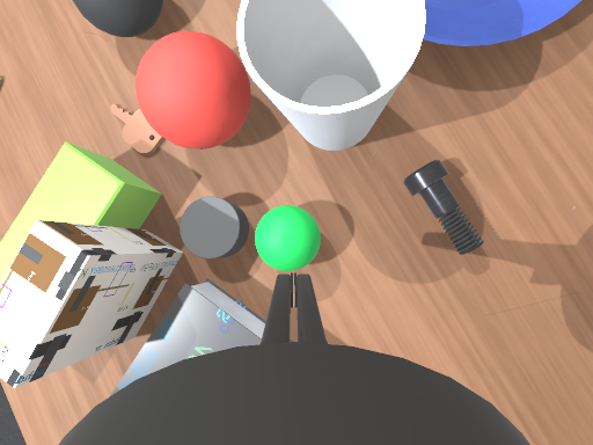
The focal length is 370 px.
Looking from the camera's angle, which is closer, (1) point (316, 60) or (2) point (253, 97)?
(1) point (316, 60)

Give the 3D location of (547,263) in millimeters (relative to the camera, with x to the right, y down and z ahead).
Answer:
(151, 25, 222)

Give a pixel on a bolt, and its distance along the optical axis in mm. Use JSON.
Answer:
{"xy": [444, 205], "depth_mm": 213}

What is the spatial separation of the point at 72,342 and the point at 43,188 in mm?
95

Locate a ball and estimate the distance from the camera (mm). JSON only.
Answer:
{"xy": [287, 238], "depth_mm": 203}

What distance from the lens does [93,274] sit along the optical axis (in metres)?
0.17

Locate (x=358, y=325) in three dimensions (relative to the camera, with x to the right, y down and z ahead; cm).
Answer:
(3.9, 6.5, 23.4)

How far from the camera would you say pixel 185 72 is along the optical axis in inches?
7.47

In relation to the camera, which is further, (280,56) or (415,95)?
(415,95)

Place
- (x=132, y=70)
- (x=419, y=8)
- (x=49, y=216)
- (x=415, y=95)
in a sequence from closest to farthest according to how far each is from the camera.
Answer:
(x=419, y=8) < (x=49, y=216) < (x=415, y=95) < (x=132, y=70)

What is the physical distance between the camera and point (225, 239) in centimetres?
22.6

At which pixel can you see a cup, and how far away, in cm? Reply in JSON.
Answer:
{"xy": [330, 60], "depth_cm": 22.8}

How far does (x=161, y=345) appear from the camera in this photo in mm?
214

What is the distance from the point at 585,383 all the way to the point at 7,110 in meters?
0.43

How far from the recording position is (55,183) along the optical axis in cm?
21.7

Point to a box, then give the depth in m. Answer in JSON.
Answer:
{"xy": [77, 294], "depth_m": 0.166}

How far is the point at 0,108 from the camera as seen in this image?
279 millimetres

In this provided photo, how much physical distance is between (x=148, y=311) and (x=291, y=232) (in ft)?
0.40

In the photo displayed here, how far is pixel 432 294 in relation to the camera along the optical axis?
0.752 feet

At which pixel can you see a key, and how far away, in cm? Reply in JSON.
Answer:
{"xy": [138, 131], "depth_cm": 25.9}

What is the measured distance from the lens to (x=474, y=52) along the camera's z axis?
0.24m

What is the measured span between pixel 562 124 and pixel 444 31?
9.2 centimetres

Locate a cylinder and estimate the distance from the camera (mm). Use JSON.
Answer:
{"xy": [213, 227], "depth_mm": 227}
